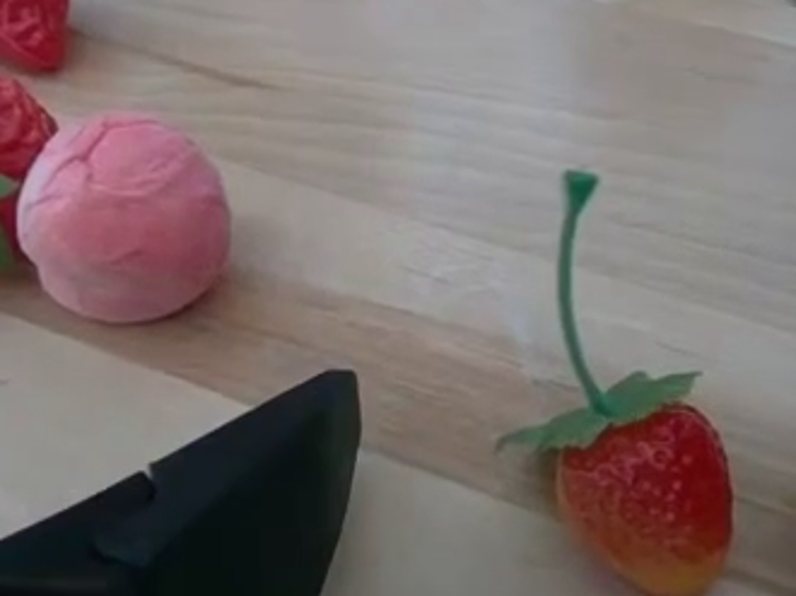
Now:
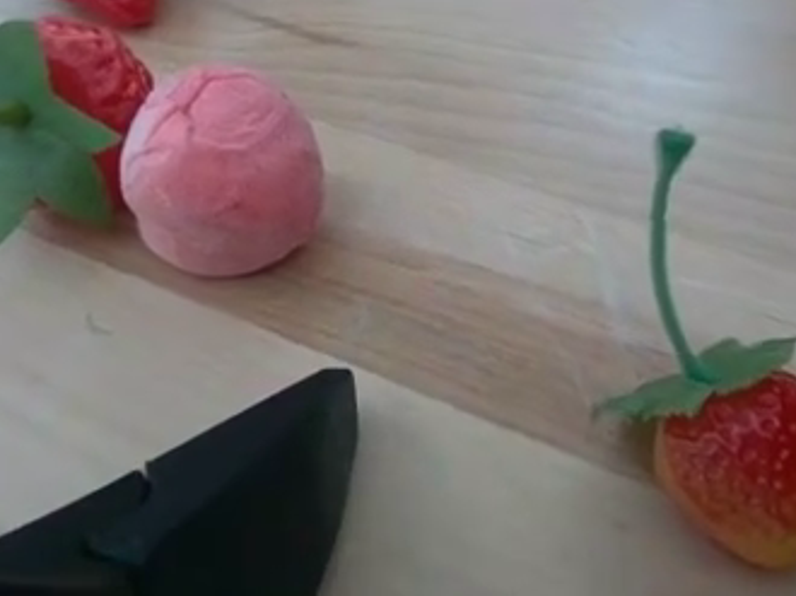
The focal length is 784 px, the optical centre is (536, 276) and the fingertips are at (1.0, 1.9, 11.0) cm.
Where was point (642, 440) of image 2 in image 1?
[545, 473]
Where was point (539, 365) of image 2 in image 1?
[445, 403]
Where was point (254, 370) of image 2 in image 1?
[159, 417]
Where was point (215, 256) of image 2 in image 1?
[118, 303]
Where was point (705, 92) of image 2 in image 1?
[618, 131]
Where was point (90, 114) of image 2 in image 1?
out of view
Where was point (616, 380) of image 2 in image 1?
[522, 415]
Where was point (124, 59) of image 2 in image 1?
[24, 105]
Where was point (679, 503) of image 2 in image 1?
[579, 535]
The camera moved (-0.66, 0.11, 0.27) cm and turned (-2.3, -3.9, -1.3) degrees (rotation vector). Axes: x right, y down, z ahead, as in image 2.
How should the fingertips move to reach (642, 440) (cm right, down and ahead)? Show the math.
In image 1: (545, 473)
Lens distortion: small
Corrected for the turn = (545, 473) rotated by (2.3, 3.9, 1.3) degrees = (594, 441)
Shift in x = 594 − 642 = -48 px
Pixels from centre = 594 − 536 = 58 px
Depth = (focal length × move right − pixels from centre × move ahead) / shift = (784 × (-0.66) − 58 × 0.27) / (-48) = (-517.44 − 15.66) / (-48) = -533.1 / (-48) = 11.1 cm
Right of the camera = (x − centre x) × depth / focal length = (642 − 536) × 11.1 / 784 = 1.5 cm
Down from the camera = (y − centre y) × depth / focal length = (440 − 276) × 11.1 / 784 = 2.3 cm
Offset = (right, down, depth) − fingertips = (1.5, 2.3, 11.1) − (1.0, 1.9, 11.0) = (0.5, 0.4, 0.1) cm
Between the fingers? yes
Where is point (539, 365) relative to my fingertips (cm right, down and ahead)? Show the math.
In image 1: (445, 403)
Lens distortion: small
Corrected for the turn = (445, 403) rotated by (2.3, 3.9, 1.3) degrees = (497, 369)
Shift in x = 497 − 539 = -42 px
Pixels from centre = 497 − 536 = -39 px
Depth = (focal length × move right − pixels from centre × move ahead) / shift = (784 × (-0.66) − (-39) × 0.27) / (-42) = (-517.44 − (-10.53)) / (-42) = -506.91 / (-42) = 12.1 cm
Right of the camera = (x − centre x) × depth / focal length = (539 − 536) × 12.1 / 784 = 0.0 cm
Down from the camera = (y − centre y) × depth / focal length = (365 − 276) × 12.1 / 784 = 1.4 cm
Offset = (right, down, depth) − fingertips = (0.0, 1.4, 12.1) − (1.0, 1.9, 11.0) = (-1.0, -0.5, 1.1) cm
Between the fingers? maybe
